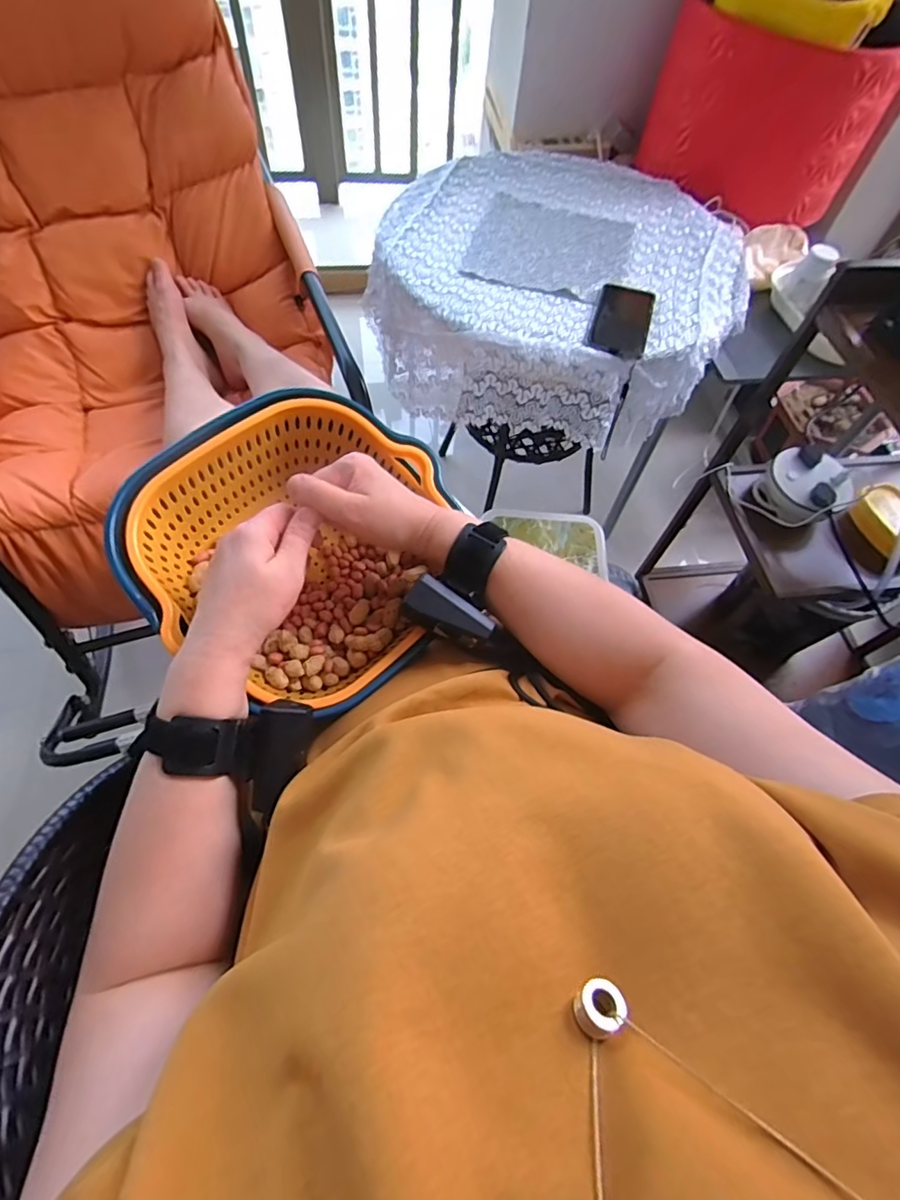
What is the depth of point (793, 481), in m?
0.864
